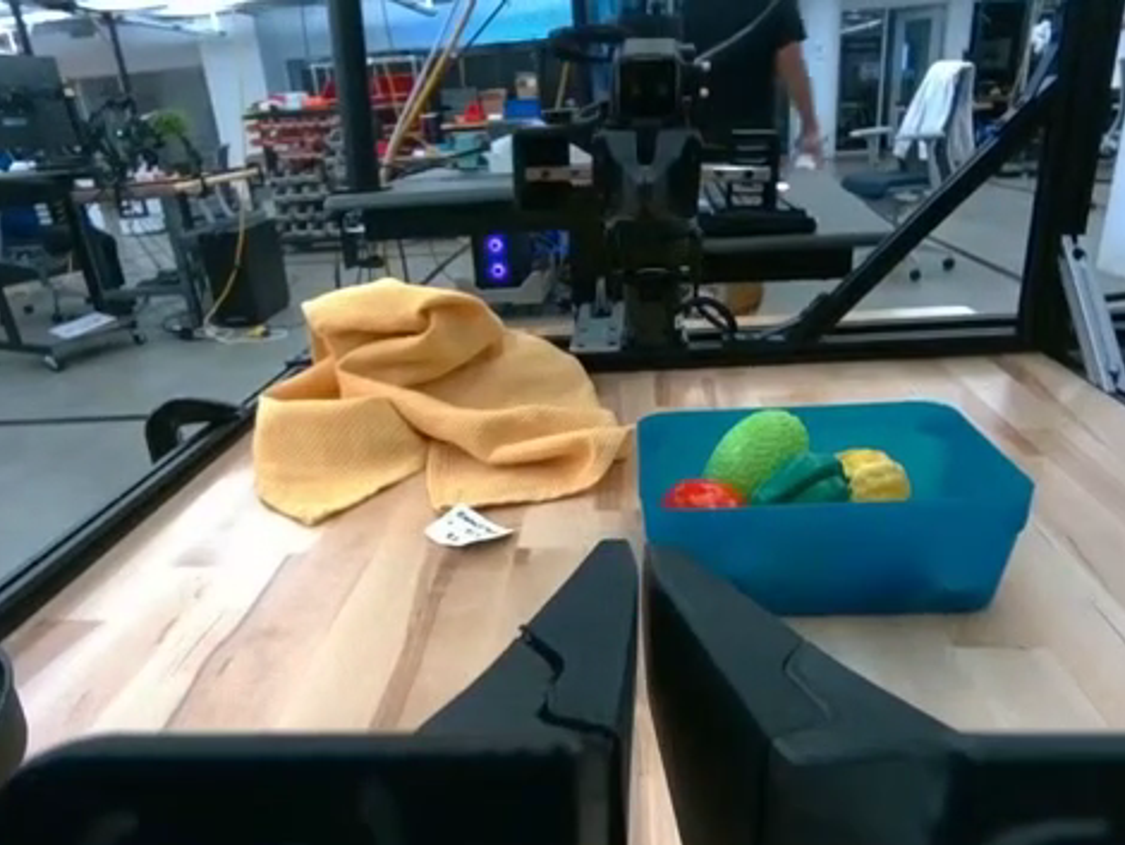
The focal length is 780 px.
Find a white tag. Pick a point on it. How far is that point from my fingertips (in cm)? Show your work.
Where the fingertips would meet: pixel (638, 575), depth: about 11.0 cm
White tag: pixel (460, 527), depth: about 51.5 cm
Ahead = object depth - fingertip depth = 51.5 - 11.0 = 40.5 cm
Right of the fingertips: about -8.0 cm
Down from the fingertips: about 3.9 cm
Total distance = sqrt(ahead^2 + right^2 + down^2) = sqrt(40.5^2 + (-8.0)^2 + 3.9^2) = 41.5 cm
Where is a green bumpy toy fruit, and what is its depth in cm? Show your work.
Pixel: (764, 441)
Opposite edges: (719, 480), (796, 416)
Size in the image = sqrt((796 - 719)^2 + (480 - 416)^2) = 100 px
Real size: about 6.0 cm
Distance from the camera = focal length * real size / size in the image = 780 * 6.0 / 100 = 46.8 cm
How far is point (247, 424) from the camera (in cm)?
70.3
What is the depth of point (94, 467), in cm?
264.9
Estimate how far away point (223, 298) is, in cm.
395.4
